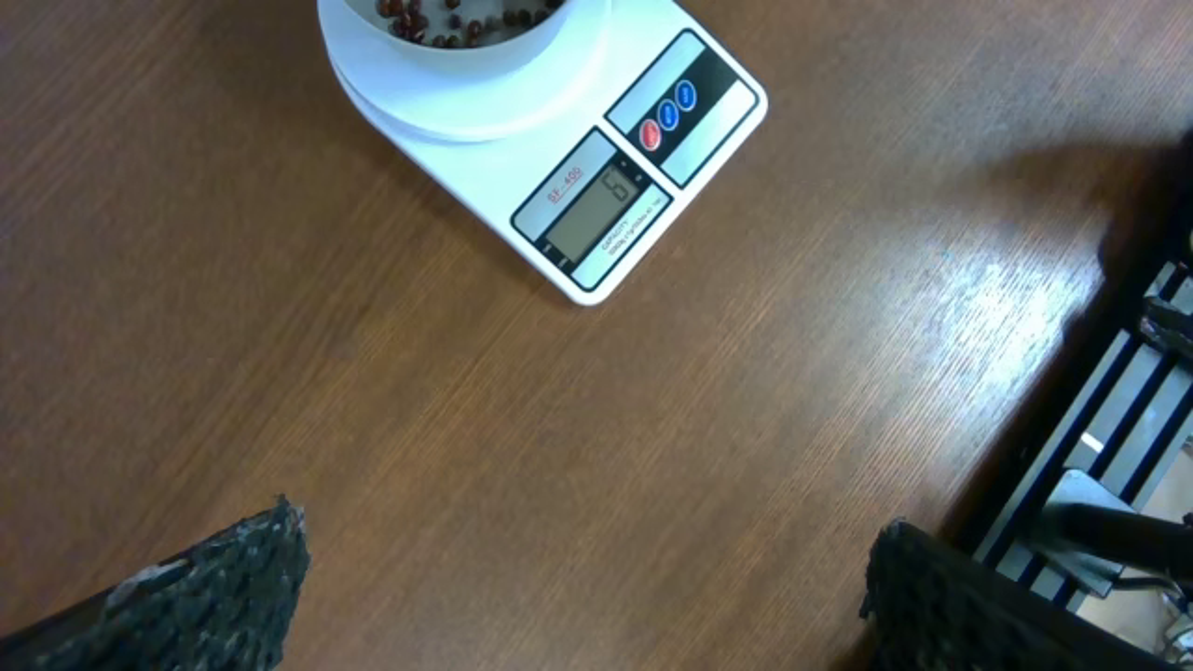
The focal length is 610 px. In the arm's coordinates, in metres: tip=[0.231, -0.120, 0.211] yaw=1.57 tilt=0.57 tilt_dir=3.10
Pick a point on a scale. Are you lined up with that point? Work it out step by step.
Scale: pixel (578, 142)
Where the gripper would land: (585, 448)
Gap right in the image ≈ -0.006 m
Gap up in the image ≈ 0.155 m
Image right, in the arm's axes = (cos(yaw), sin(yaw)) = (cos(1.57), sin(1.57)) = (0.001, 1.000)
Image up, in the arm's axes = (-sin(yaw), cos(yaw)) = (-1.000, 0.001)
Move = gap right · image right + gap up · image up = -0.006 · (0.001, 1.000) + 0.155 · (-1.000, 0.001) = (-0.155, -0.006) m
New position = tip + move = (0.231, -0.120) + (-0.155, -0.006) = (0.076, -0.126) m
Length of the move = √((-0.155)² + (-0.006)²) = 0.155 m
Lined up (within 0.02 m)? 0.155 ≥ 0.02, so no
